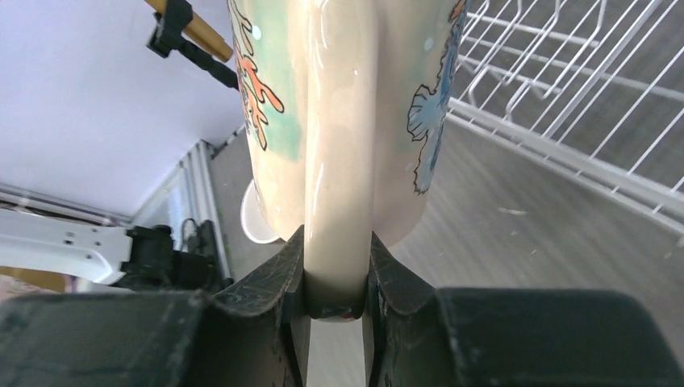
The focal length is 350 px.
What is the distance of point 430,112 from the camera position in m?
0.127

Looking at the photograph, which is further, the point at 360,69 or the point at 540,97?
the point at 540,97

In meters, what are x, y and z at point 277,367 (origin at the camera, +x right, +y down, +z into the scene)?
(-0.013, 0.033, 0.067)

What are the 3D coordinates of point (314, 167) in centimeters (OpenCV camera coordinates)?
(-0.9, -0.8, 10.1)

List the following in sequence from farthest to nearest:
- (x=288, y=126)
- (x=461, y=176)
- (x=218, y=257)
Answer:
(x=218, y=257) → (x=461, y=176) → (x=288, y=126)

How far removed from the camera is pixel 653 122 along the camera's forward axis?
282mm

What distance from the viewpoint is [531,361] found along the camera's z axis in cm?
3.0

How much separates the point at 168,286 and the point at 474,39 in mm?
509

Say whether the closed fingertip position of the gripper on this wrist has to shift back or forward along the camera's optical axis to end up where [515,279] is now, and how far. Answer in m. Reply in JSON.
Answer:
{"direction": "forward", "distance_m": 0.161}

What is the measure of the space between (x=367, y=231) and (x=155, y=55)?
0.634 m

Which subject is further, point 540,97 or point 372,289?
point 540,97

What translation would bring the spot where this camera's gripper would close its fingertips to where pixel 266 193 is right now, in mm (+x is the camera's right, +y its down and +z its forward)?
(-31, -17, 3)

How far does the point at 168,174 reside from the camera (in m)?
0.779

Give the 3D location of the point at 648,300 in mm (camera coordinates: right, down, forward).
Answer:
(224, 78, 255)

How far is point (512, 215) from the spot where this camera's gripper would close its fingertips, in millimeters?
243

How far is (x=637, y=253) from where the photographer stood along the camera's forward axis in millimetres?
267

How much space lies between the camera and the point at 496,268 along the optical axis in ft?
1.061

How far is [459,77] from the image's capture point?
0.403 meters

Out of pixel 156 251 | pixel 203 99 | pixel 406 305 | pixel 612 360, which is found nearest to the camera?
pixel 612 360

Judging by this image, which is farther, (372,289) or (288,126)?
(288,126)

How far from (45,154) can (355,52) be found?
78.1cm

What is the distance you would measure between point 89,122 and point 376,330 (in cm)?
74.0

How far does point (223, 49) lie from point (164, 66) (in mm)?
179

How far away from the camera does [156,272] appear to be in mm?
465

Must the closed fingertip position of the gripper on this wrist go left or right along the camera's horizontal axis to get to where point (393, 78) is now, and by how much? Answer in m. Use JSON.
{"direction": "right", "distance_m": 0.019}

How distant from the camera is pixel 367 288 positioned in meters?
0.107

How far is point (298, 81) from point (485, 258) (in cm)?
28.4
